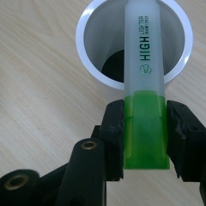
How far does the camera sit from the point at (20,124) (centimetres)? 23.2 centimetres
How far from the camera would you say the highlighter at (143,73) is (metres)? 0.101 metres
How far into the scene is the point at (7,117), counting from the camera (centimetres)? 23.6 centimetres
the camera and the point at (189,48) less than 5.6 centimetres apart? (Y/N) N
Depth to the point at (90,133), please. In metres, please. 0.219 metres
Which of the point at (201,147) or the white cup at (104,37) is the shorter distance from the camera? The point at (201,147)
